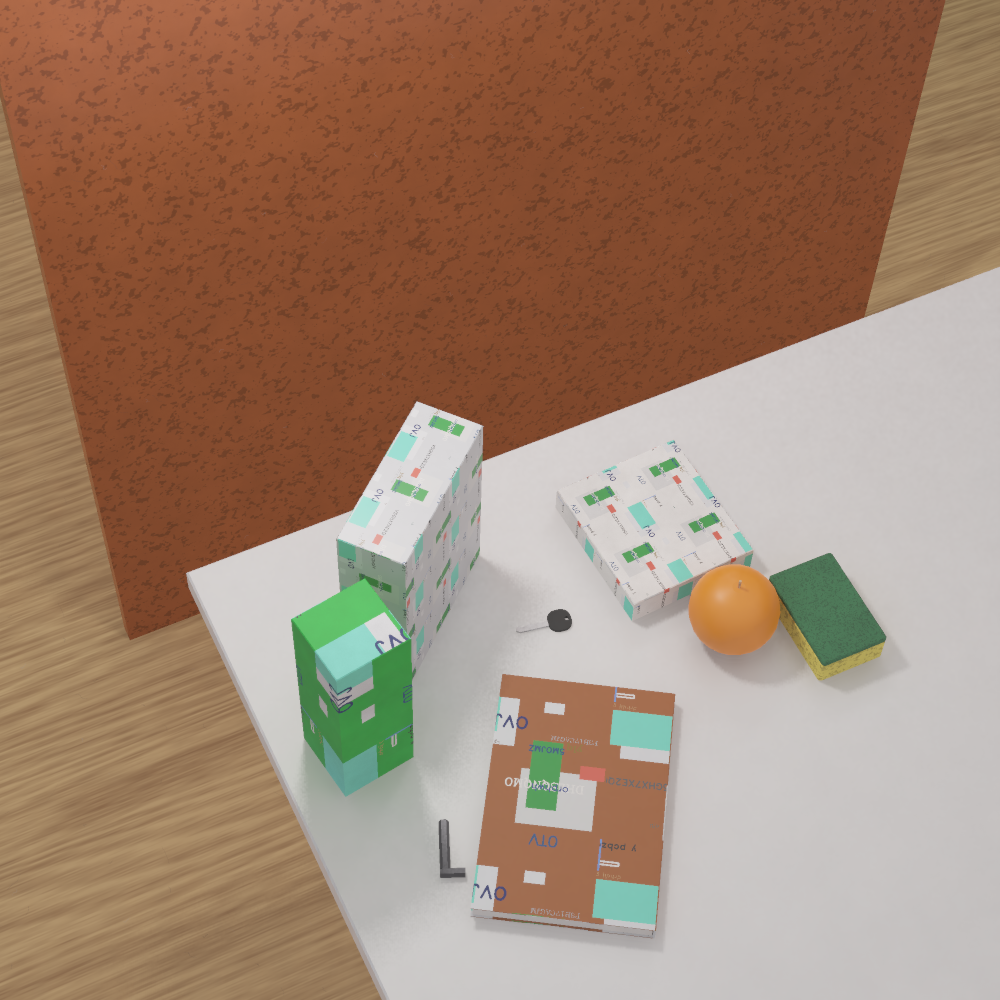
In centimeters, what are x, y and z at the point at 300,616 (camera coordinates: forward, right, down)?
(170.5, -16.0, 9.3)

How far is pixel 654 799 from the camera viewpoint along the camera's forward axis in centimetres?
182.4

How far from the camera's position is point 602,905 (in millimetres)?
1768

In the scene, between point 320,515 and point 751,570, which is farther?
point 320,515

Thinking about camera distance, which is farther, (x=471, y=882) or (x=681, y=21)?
(x=681, y=21)

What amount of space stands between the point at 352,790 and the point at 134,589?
2.655 feet

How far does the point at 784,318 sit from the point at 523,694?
40.37 inches

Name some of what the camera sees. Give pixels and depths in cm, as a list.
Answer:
- book (575, 807): 181.8 cm

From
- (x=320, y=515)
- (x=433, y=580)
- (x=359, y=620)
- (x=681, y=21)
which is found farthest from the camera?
(x=320, y=515)

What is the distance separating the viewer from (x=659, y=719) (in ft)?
6.131

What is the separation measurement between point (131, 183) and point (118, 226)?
5.5cm

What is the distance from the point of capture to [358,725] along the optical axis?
175.1 centimetres

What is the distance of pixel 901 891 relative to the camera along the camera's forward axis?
179.9 cm

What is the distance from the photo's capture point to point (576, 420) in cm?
272.0

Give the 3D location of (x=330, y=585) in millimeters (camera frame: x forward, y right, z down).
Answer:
(1960, -156, 79)

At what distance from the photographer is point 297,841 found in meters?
2.499

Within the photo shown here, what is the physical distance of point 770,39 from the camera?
7.550ft

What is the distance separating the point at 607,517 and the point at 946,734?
36.3cm
